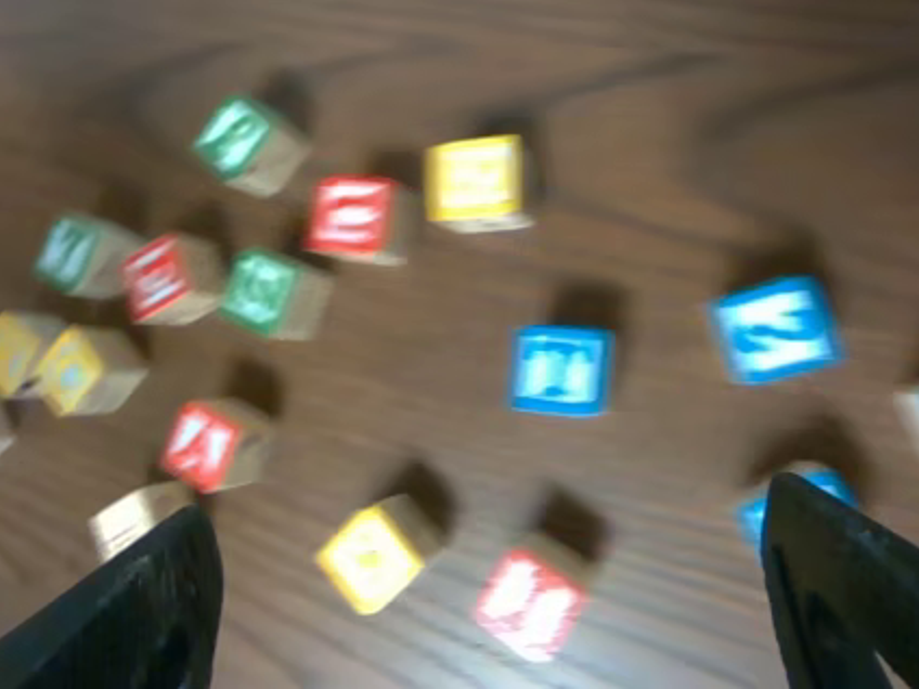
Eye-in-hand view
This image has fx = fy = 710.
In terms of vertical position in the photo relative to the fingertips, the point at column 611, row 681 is further down.
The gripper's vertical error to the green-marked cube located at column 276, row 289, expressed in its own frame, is 0.05 meters down.
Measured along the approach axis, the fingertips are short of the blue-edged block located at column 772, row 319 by 0.14 meters.
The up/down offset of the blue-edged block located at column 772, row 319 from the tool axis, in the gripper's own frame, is 0.03 meters down.
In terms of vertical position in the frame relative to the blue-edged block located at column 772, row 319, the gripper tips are further down.
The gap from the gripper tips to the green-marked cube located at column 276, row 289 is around 0.21 meters.
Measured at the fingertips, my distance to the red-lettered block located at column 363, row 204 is 0.21 meters.
